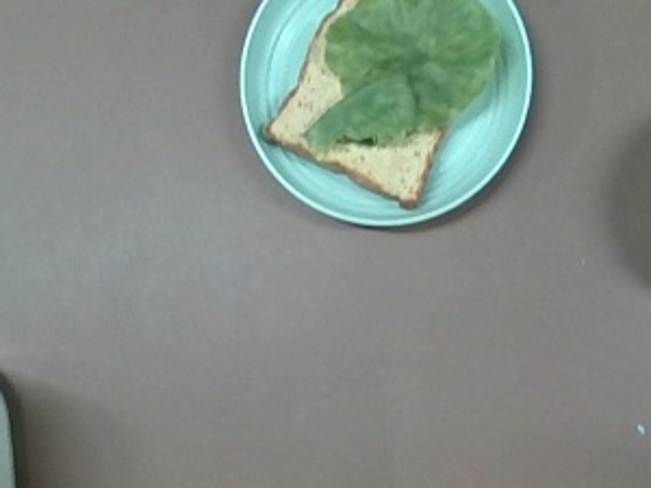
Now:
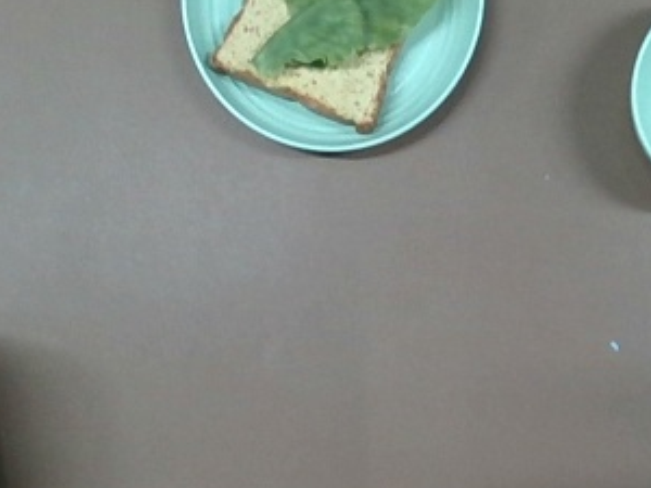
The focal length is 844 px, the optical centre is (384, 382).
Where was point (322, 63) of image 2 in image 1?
[371, 141]
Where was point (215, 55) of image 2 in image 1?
[269, 127]
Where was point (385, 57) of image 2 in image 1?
[432, 138]
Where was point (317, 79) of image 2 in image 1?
[366, 155]
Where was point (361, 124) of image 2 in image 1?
[405, 201]
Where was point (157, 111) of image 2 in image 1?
[208, 176]
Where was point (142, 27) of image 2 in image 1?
[199, 95]
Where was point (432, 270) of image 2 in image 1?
[466, 344]
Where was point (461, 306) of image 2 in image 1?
[492, 382]
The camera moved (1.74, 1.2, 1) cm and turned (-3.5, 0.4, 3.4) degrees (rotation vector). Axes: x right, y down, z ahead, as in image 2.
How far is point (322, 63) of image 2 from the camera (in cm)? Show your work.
Same point in image 1: (371, 141)
Lens distortion: small
With the camera's turn undone = (371, 141) rotated by (3.5, -0.4, -3.4) degrees = (349, 86)
Disparity in x = 349 - 322 = 27 px
Pixels from centre = 349 - 384 = -35 px
Depth = (focal length * move right - pixels from centre * move ahead) / disparity = (844 * 1.74 - (-35) * 1) / 27 = (1468.56 - (-35)) / 27 = 1503.56 / 27 = 55.7 cm
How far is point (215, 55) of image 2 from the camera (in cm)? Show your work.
Same point in image 1: (269, 127)
Lens distortion: small
With the camera's turn undone = (269, 127) rotated by (3.5, -0.4, -3.4) degrees = (244, 77)
Disparity in x = 244 - 215 = 29 px
Pixels from centre = 244 - 384 = -140 px
Depth = (focal length * move right - pixels from centre * move ahead) / disparity = (844 * 1.74 - (-140) * 1) / 29 = (1468.56 - (-140)) / 29 = 1608.56 / 29 = 55.5 cm
